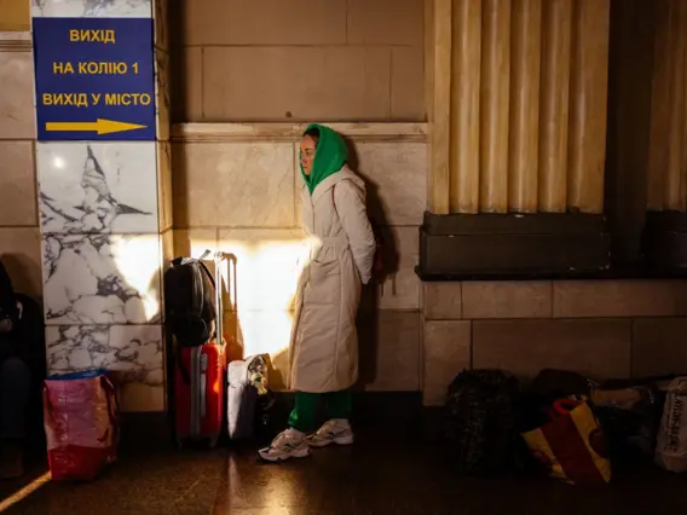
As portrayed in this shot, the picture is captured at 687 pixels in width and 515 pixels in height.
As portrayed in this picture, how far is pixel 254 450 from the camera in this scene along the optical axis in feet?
15.9

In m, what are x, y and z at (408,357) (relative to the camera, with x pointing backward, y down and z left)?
(-5.28, 0.62, -0.40)

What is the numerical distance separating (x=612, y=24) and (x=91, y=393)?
373cm

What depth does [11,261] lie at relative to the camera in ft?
16.8

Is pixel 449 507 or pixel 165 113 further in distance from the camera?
pixel 165 113

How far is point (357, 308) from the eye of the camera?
16.2 ft

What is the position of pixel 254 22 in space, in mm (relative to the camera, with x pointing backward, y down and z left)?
(-5116, -1418, 536)

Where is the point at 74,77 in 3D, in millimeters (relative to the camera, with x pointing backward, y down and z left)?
(-4653, -983, 1473)

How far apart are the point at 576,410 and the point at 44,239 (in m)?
3.02

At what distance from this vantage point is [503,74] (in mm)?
4768

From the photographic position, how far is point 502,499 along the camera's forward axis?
413cm

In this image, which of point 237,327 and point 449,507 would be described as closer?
point 449,507

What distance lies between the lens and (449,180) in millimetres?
4860

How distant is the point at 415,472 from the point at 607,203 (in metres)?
2.12

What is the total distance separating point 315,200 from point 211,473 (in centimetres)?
161

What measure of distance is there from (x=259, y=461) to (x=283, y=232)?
54.3 inches

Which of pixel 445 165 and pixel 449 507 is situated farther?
pixel 445 165

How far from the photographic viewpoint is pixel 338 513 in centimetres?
400

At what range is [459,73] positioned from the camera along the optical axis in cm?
480

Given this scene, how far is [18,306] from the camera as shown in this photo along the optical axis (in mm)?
4792

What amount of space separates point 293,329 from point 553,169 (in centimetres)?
175
